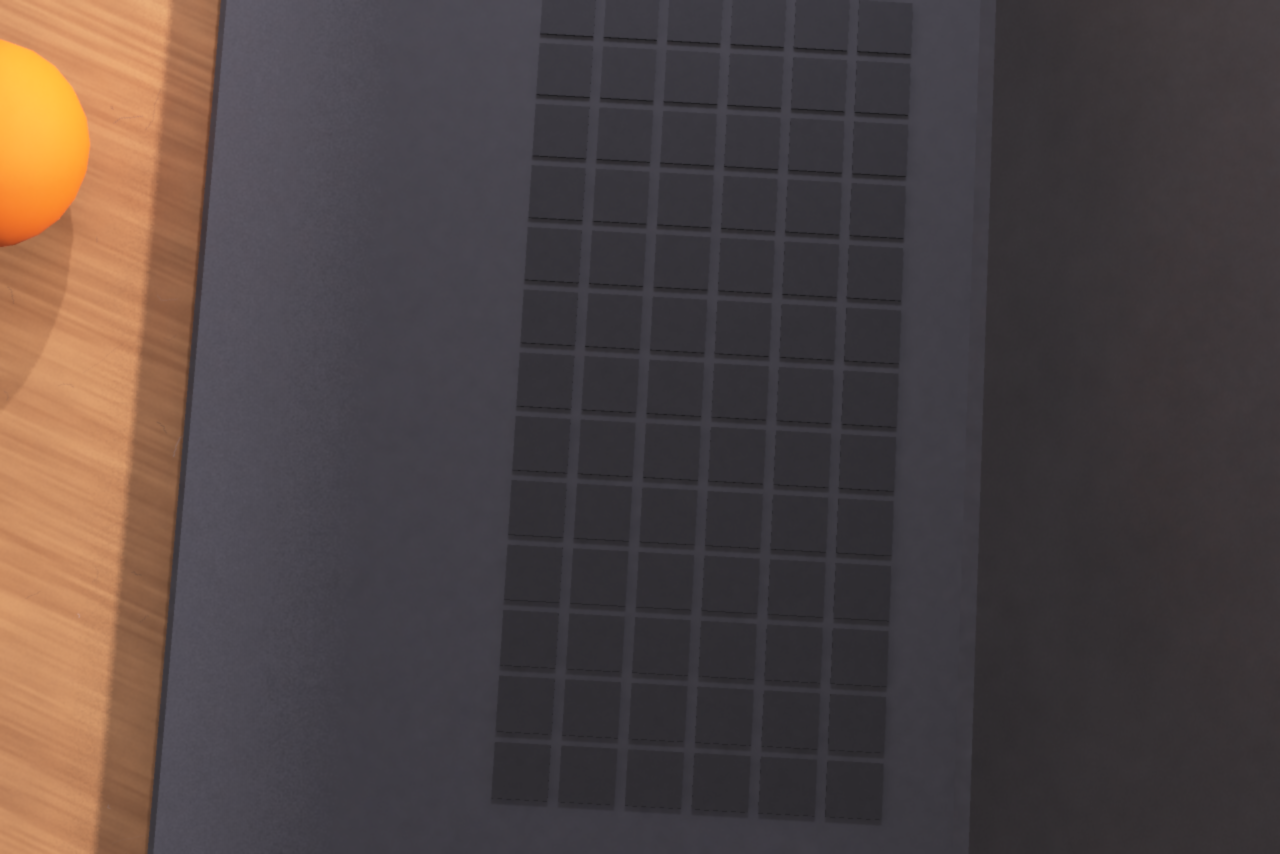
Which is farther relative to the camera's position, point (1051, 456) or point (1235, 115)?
point (1051, 456)

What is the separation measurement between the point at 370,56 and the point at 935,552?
0.223 metres

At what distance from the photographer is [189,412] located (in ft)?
2.863

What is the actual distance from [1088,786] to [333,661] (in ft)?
0.717

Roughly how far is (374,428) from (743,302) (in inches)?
4.50

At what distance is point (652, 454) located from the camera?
87.0 centimetres

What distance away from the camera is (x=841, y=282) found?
0.882 m

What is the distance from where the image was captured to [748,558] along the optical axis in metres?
0.865

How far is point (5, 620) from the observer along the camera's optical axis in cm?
87.2

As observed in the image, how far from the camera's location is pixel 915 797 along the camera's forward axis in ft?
2.798

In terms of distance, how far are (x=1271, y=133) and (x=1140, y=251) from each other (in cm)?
5.9

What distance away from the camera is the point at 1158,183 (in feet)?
2.632

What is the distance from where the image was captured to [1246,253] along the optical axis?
763 mm

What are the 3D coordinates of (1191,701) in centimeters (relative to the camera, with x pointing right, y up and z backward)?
(14.0, -6.9, -75.8)

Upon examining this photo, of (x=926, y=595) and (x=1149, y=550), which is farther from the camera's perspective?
(x=926, y=595)

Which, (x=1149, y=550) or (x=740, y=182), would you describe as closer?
(x=1149, y=550)

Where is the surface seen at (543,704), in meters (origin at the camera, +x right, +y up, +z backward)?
(-0.028, -0.079, -0.856)
